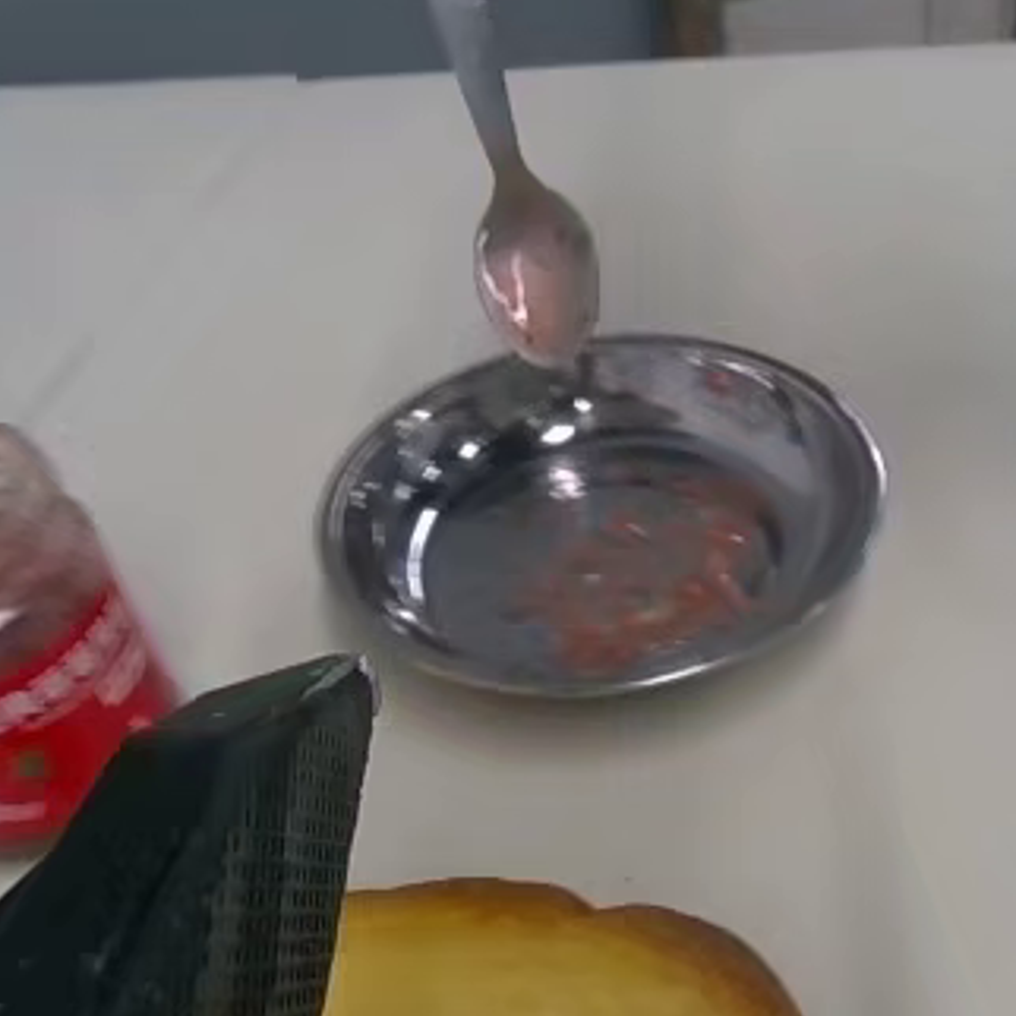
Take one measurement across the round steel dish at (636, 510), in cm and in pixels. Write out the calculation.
Real size ≈ 13.4 cm
Opposite edges: (334, 573), (877, 461)
Apparent size = √((877 - 334)² + (573 - 461)²) = 554 px
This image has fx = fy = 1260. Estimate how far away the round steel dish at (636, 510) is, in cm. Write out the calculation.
Distance from the camera = focal length × real size / apparent size = 1260 × 13.4 / 554 = 30.5 cm
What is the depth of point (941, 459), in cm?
34.8
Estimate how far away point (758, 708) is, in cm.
28.5
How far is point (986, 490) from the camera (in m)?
0.336
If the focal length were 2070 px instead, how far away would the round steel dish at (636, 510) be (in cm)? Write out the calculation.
Distance from the camera = focal length × real size / apparent size = 2070 × 13.4 / 554 = 50.1 cm
